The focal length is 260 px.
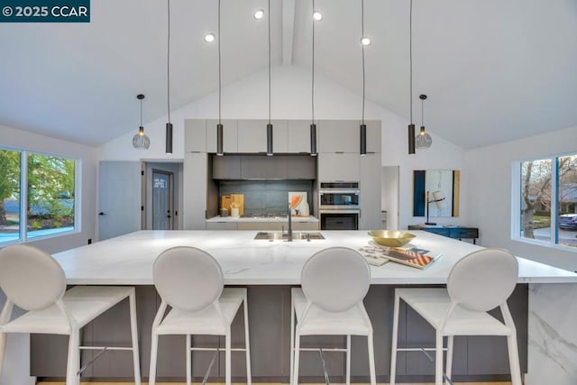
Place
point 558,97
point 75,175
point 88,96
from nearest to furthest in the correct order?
point 558,97 → point 88,96 → point 75,175

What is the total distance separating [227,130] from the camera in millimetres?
4074

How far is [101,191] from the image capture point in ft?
14.1

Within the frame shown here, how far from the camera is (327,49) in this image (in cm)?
365

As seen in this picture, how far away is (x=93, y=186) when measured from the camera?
14.3ft

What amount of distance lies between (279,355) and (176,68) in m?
3.46

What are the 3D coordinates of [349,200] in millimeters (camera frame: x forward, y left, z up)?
(4109, -946, -126)

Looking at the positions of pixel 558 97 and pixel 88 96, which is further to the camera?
pixel 88 96

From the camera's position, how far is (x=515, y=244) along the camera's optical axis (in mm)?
3566

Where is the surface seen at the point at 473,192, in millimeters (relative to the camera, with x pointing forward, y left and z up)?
(4312, -3023, 0)

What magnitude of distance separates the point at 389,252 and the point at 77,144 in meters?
4.67

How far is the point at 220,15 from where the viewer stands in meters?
2.93

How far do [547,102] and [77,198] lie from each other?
244 inches

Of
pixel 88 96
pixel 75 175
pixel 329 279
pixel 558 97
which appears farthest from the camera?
pixel 75 175

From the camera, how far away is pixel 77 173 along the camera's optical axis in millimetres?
4141

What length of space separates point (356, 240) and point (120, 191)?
3.87m

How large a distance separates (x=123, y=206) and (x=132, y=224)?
1.07ft

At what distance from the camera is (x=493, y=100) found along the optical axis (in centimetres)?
304

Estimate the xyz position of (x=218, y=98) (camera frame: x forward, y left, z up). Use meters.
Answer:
(4.41, 1.16, 1.56)

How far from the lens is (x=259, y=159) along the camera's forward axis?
4.34 meters

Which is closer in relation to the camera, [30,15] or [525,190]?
[30,15]

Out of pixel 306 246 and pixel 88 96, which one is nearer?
pixel 306 246

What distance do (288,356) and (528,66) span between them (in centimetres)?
323
